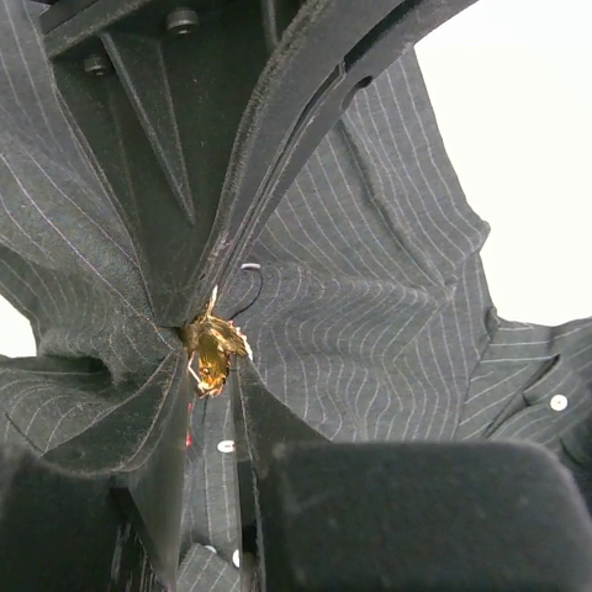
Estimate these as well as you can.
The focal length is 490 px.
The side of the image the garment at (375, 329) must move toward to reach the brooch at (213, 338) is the left.
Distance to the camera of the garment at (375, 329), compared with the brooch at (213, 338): farther.
